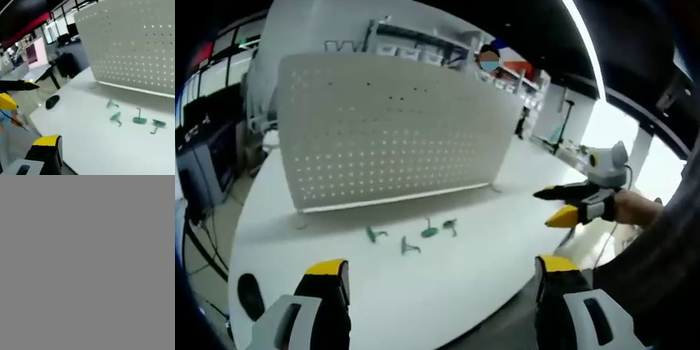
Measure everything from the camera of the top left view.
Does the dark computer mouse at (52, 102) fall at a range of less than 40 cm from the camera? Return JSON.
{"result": false}
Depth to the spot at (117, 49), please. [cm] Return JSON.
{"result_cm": 40.7}
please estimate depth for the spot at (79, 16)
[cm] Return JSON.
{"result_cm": 44.6}
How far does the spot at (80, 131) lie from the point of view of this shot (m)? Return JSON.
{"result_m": 0.400}
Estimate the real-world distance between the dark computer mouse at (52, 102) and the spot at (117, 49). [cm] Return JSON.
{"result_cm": 41.8}
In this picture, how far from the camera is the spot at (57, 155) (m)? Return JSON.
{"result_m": 0.086}
